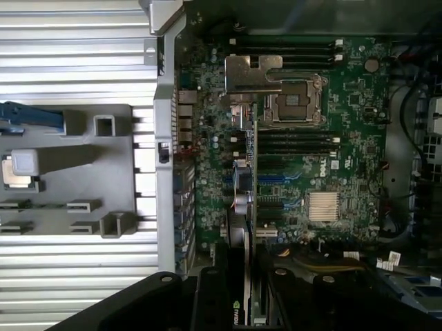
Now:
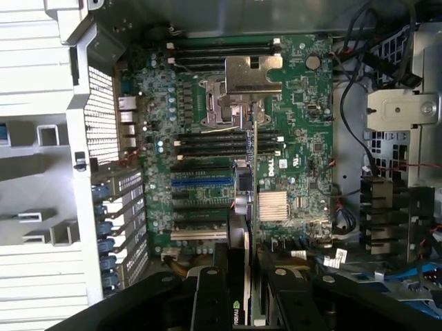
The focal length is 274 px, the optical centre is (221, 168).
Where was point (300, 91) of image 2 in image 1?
[357, 93]
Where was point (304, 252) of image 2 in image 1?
[357, 253]
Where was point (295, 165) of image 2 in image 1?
[346, 166]
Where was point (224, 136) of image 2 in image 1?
[279, 135]
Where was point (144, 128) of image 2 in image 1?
[200, 123]
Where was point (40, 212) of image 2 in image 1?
[89, 202]
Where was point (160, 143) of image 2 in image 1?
[215, 139]
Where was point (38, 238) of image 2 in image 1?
[85, 229]
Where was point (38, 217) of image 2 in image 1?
[86, 208]
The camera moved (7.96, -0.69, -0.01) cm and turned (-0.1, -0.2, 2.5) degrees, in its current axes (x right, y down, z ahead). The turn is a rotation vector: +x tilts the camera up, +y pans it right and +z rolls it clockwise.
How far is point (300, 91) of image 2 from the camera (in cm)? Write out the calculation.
Match in image 1: (357, 93)
Lens distortion: small
Without the rotation = (357, 93) rotated by (0.1, 0.2, -2.5) degrees = (355, 86)
Parallax in x = 355 - 300 = 55 px
Pixels from centre = 355 - 221 = 134 px
Depth = (focal length * move right - pixels from centre * move ahead) / parallax = (274 * 7.96 - 134 * (-0.01)) / 55 = (2181.04 - (-1.34)) / 55 = 2182.38 / 55 = 39.7 cm
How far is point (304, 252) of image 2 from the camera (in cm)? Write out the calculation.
Match in image 1: (357, 253)
Lens distortion: small
Without the rotation = (357, 253) rotated by (0.1, 0.2, -2.5) degrees = (362, 247)
Parallax in x = 362 - 304 = 58 px
Pixels from centre = 362 - 221 = 141 px
Depth = (focal length * move right - pixels from centre * move ahead) / parallax = (274 * 7.96 - 141 * (-0.01)) / 58 = (2181.04 - (-1.41)) / 58 = 2182.45 / 58 = 37.6 cm
